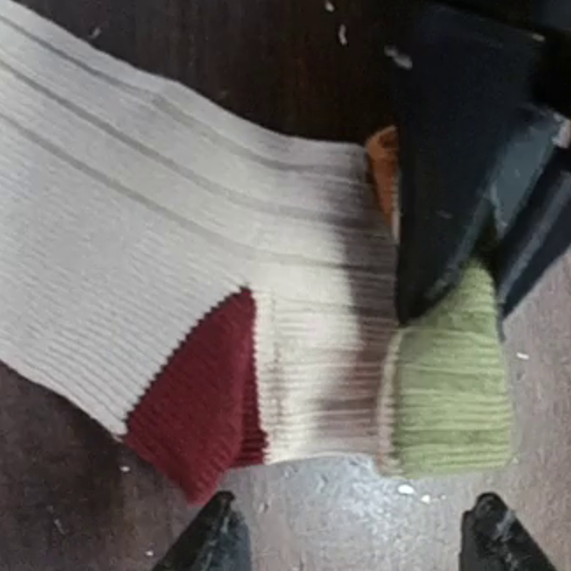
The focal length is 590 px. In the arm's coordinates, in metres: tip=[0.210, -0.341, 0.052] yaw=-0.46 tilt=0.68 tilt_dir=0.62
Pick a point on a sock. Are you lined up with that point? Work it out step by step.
Sock: pixel (177, 263)
Where the gripper would land if lowered vertically: (291, 463)
Error right in the image: about -0.028 m
Error up in the image: about 0.047 m
Image right, in the arm's axes = (cos(yaw), sin(yaw)) = (cos(-0.46), sin(-0.46)) = (0.896, -0.444)
Image up, in the arm's axes = (-sin(yaw), cos(yaw)) = (0.444, 0.896)
Move = error right * image right + error up * image up = -0.028 * (0.896, -0.444) + 0.047 * (0.444, 0.896) = (-0.004, 0.055) m
New position = tip + move = (0.210, -0.341) + (-0.004, 0.055) = (0.206, -0.286) m
Length of the move = sqrt((-0.004)^2 + 0.055^2) = 0.055 m
Lined up (within 0.02 m)? 0.055 >= 0.02, so no
